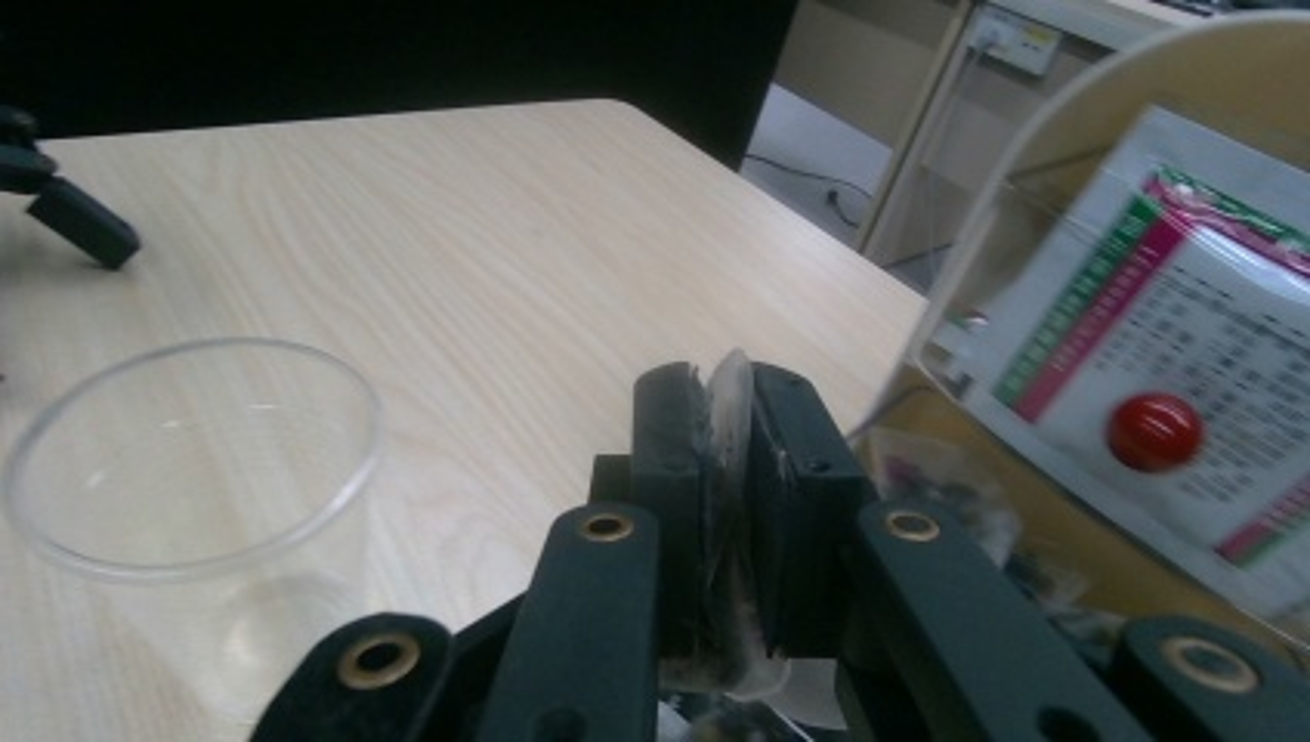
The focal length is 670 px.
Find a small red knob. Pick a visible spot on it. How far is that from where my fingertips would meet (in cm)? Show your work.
Where the fingertips would meet: at (707, 409), depth ≈ 11.2 cm
Small red knob: at (1157, 428), depth ≈ 13.7 cm
Ahead = object depth - fingertip depth = 13.7 - 11.2 = 2.5 cm
Right of the fingertips ≈ 9.5 cm
Down from the fingertips ≈ 0.5 cm
Distance = sqrt(ahead^2 + right^2 + down^2) = sqrt(2.5^2 + 9.5^2 + 0.5^2) = 9.8 cm
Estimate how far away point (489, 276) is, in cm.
36.3
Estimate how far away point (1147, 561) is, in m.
0.177
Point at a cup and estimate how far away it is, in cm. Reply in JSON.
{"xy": [190, 471], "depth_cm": 17.7}
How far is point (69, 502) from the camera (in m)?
0.147
